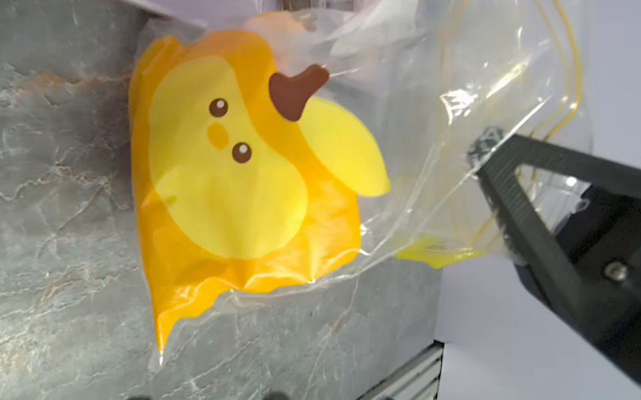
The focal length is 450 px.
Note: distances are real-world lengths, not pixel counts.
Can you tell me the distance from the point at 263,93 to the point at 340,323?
1.104 feet

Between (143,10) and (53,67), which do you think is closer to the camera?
(53,67)

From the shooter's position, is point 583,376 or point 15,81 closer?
point 15,81

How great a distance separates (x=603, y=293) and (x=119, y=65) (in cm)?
20.5

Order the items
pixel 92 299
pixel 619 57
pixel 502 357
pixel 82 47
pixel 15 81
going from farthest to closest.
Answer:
pixel 502 357, pixel 619 57, pixel 92 299, pixel 82 47, pixel 15 81

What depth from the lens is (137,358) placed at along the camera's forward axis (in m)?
0.24

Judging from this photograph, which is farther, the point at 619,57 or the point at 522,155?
the point at 619,57

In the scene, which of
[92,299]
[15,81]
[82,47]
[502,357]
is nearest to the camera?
[15,81]

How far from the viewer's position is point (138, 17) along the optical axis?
205 millimetres

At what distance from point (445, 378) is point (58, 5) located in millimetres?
781

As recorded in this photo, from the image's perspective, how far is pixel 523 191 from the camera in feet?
0.60

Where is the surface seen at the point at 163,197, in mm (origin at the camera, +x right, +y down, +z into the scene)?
(-58, -1, 159)

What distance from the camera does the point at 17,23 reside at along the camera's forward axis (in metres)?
0.15

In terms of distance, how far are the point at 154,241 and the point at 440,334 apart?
709mm

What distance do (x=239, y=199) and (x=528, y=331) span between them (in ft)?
2.26

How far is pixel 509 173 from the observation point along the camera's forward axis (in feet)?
0.61

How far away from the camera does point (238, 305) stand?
1.029 feet

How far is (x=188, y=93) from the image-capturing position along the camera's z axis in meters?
0.16

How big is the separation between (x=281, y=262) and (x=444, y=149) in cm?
7.4

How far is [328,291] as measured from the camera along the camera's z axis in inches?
16.92

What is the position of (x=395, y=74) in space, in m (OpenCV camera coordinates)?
(0.027, -0.046, 0.186)

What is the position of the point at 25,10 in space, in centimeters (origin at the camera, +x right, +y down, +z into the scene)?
(-11.7, -7.2, 15.5)

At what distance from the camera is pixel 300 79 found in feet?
0.55
